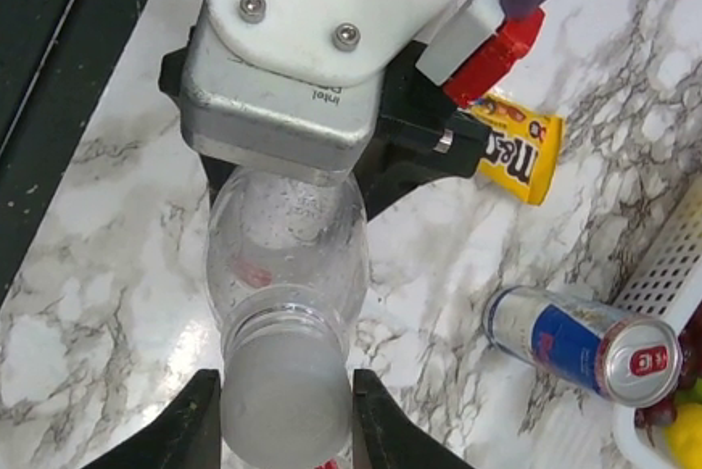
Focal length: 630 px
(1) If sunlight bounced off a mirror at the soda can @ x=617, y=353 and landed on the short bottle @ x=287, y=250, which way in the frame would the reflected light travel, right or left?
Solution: Left
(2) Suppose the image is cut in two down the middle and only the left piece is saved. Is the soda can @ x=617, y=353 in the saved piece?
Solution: No
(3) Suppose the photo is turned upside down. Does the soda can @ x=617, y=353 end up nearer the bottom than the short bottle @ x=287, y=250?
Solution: No
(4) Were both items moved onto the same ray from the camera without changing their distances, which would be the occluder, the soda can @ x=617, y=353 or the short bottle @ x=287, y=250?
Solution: The short bottle
